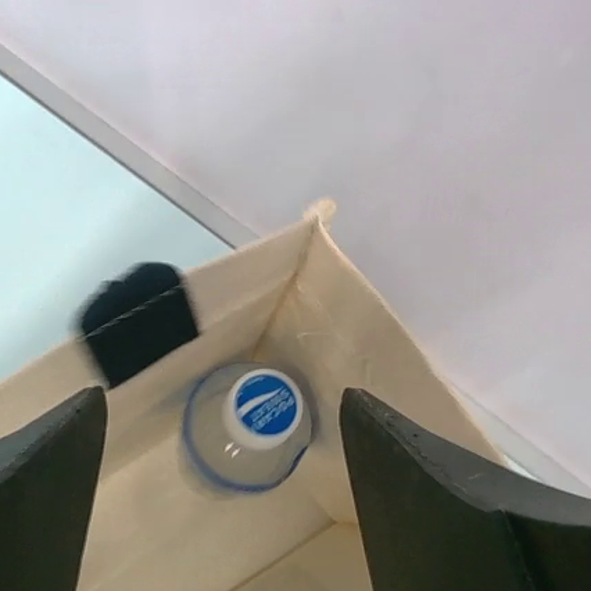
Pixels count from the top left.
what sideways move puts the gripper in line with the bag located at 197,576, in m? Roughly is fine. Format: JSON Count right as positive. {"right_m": -0.02}
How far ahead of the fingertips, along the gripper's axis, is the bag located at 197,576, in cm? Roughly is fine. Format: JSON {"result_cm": 3}
